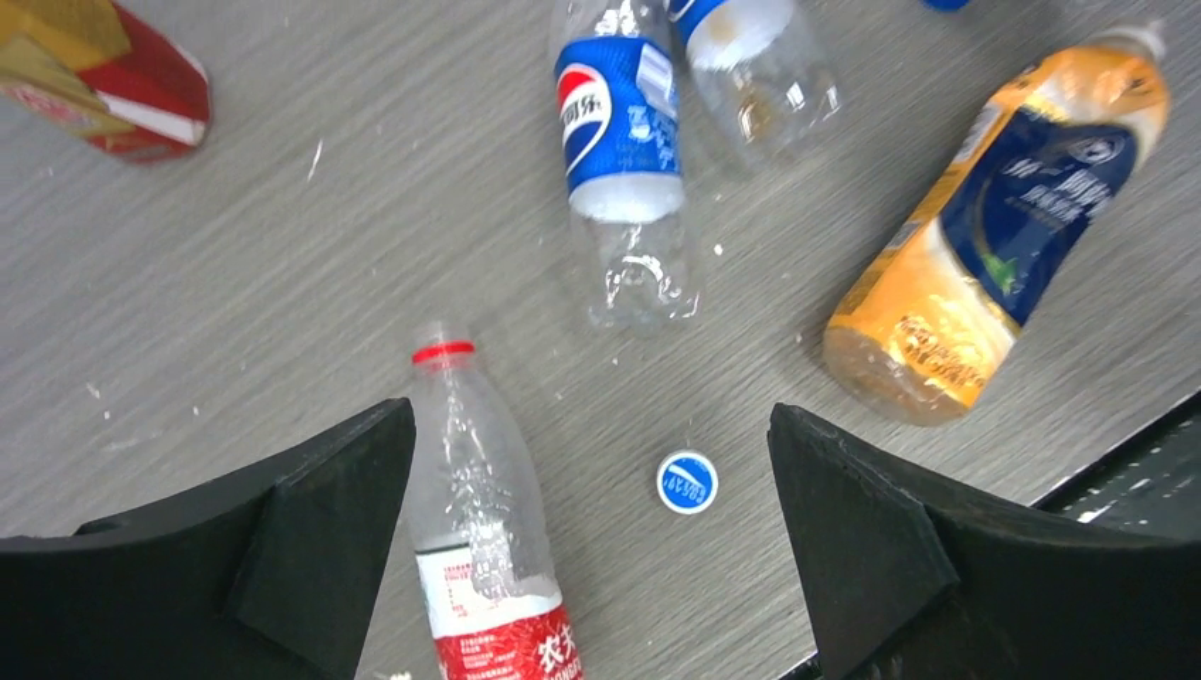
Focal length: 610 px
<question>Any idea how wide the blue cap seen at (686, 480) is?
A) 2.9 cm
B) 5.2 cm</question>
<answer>A</answer>
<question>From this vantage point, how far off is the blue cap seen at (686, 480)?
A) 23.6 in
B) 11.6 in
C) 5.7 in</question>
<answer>B</answer>
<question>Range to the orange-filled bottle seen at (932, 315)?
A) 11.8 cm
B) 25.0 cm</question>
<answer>B</answer>
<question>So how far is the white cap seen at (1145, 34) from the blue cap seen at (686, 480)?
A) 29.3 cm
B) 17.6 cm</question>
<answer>A</answer>
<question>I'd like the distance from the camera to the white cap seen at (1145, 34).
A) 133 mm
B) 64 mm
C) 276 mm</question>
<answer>C</answer>
